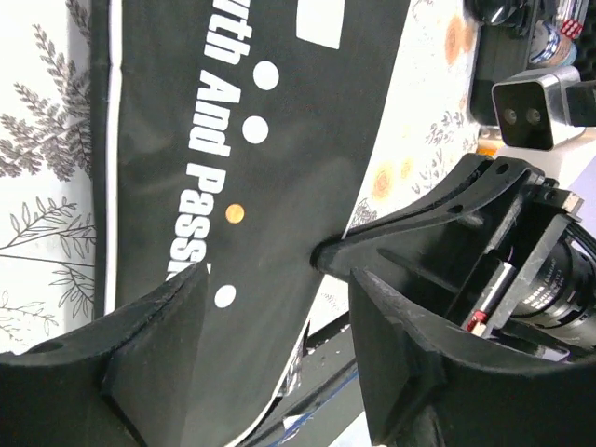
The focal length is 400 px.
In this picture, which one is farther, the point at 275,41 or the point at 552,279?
the point at 552,279

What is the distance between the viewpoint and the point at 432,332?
0.283 ft

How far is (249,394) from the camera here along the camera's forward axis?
215 millimetres

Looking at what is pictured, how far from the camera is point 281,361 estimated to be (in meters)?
0.223

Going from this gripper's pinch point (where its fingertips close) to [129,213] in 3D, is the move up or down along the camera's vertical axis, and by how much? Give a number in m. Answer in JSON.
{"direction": "up", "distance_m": 0.024}

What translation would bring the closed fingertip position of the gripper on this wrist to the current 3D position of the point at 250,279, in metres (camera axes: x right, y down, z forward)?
(-0.017, 0.007, 0.045)

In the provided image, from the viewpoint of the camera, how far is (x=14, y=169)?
0.449 feet

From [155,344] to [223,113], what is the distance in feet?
0.366

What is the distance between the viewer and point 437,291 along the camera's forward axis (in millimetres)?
229

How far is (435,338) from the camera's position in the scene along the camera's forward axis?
0.271 ft

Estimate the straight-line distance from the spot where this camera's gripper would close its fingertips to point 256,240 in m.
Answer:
0.047

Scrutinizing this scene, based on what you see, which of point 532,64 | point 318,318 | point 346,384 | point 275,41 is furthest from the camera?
point 532,64

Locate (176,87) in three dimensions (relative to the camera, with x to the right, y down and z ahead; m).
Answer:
(-0.048, -0.054, 0.157)

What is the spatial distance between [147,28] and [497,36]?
413 mm

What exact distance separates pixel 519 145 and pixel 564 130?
2.9cm

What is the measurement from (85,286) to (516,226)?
21.4 centimetres

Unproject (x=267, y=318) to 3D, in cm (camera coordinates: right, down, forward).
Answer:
(-1.6, 4.9, 20.8)

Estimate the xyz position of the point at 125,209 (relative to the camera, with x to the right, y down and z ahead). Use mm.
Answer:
(-67, -6, 152)

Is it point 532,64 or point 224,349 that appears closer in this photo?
point 224,349

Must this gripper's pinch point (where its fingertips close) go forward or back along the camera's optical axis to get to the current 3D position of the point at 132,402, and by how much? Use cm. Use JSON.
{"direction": "back", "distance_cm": 7.5}

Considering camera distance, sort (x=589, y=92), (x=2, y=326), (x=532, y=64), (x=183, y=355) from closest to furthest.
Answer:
(x=183, y=355)
(x=2, y=326)
(x=589, y=92)
(x=532, y=64)

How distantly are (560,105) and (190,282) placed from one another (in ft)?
0.709

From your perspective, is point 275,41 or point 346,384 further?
point 346,384

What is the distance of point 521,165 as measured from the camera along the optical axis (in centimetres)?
20.9

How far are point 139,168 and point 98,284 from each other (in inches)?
2.05

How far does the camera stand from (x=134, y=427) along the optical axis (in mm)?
75

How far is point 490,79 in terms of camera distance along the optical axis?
1.462 feet
